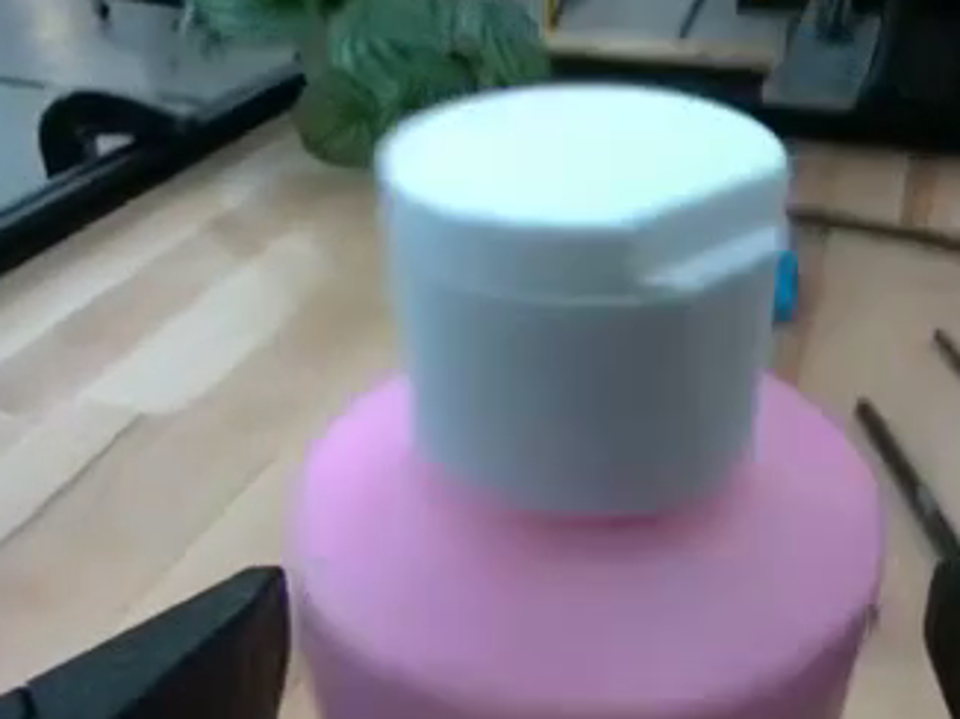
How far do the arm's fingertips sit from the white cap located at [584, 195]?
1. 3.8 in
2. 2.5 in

2

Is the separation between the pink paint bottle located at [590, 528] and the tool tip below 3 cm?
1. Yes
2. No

2

